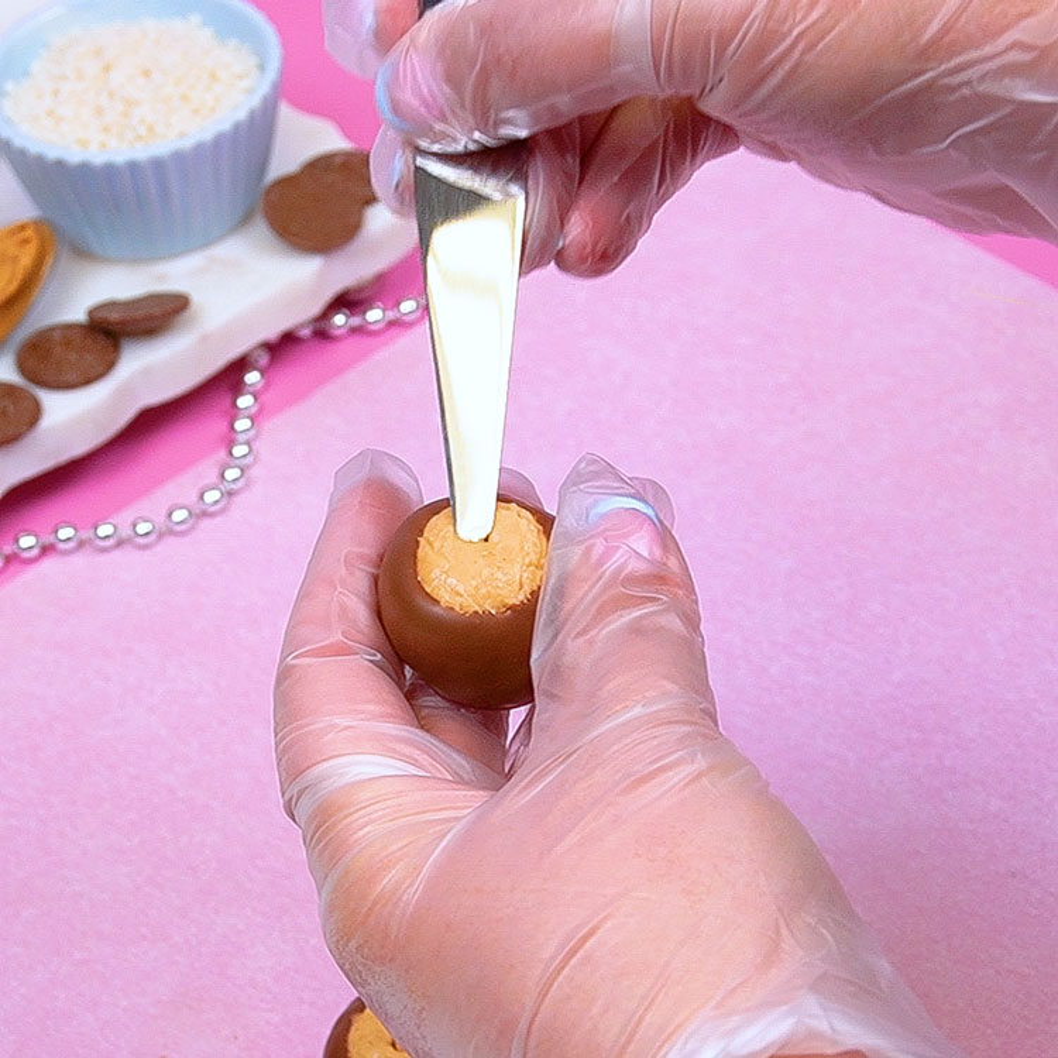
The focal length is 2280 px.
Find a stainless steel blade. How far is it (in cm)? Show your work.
Position in the image: (471, 316)
Edges: (469, 155), (477, 539)
Apparent size = sqrt((477 - 469)**2 + (539 - 155)**2) = 384 px
True size ~ 5.5 cm
Distance = focal length * true size / apparent size = 2280 * 5.5 / 384 = 32.7 cm
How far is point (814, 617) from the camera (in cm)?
42.9
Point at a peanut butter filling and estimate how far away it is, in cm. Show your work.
Position in the image: (483, 562)
Edges: (416, 572), (546, 552)
Apparent size = sqrt((546 - 416)**2 + (572 - 552)**2) = 132 px
True size ~ 1.8 cm
Distance = focal length * true size / apparent size = 2280 * 1.8 / 132 = 31.1 cm
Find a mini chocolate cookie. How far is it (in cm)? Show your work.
Position in the image: (319, 202)
Edges: (272, 230), (366, 172)
Apparent size = sqrt((366 - 272)**2 + (230 - 172)**2) = 110 px
True size ~ 2.2 cm
Distance = focal length * true size / apparent size = 2280 * 2.2 / 110 = 45.6 cm
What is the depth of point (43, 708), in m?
0.413
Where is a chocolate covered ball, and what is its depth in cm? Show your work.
Position in the image: (466, 601)
Edges: (446, 500), (471, 706)
Apparent size = sqrt((471 - 446)**2 + (706 - 500)**2) = 208 px
True size ~ 2.9 cm
Distance = focal length * true size / apparent size = 2280 * 2.9 / 208 = 31.8 cm
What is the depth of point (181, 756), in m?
0.407
